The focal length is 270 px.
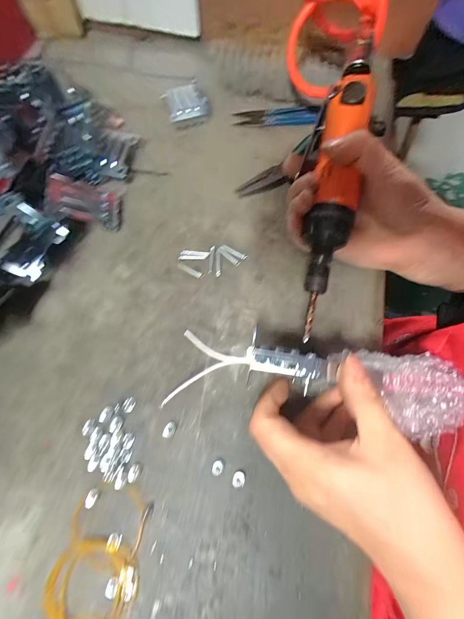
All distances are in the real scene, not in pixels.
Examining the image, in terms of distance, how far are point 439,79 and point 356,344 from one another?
0.905m

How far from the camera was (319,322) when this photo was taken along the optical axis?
0.805ft

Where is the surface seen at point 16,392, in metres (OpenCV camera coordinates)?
(-0.187, 0.073, 0.234)

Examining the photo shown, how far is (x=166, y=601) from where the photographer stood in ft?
0.591

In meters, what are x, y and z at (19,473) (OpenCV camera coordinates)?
(-0.168, 0.130, 0.211)

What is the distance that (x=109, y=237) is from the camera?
0.279 meters

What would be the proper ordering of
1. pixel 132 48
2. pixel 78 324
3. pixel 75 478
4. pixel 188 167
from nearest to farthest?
pixel 75 478 → pixel 78 324 → pixel 188 167 → pixel 132 48

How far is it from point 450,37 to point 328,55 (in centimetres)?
55.0

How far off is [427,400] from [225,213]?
0.792 feet

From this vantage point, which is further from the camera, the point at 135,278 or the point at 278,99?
the point at 278,99

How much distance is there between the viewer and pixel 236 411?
222mm

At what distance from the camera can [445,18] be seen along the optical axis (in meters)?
0.564

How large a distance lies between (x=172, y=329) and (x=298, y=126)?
281 mm

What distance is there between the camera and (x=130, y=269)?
271mm

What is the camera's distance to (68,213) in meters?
0.266

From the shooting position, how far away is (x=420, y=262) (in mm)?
209

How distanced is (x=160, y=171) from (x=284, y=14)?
29.9cm

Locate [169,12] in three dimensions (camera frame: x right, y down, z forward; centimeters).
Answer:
(-8.4, -39.8, 37.5)

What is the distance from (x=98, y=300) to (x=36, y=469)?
14.6 centimetres

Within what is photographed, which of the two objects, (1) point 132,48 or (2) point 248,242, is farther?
(1) point 132,48

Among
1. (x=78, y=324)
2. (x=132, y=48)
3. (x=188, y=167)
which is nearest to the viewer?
(x=78, y=324)

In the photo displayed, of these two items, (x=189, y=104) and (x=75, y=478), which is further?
(x=189, y=104)

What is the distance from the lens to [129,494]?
201mm
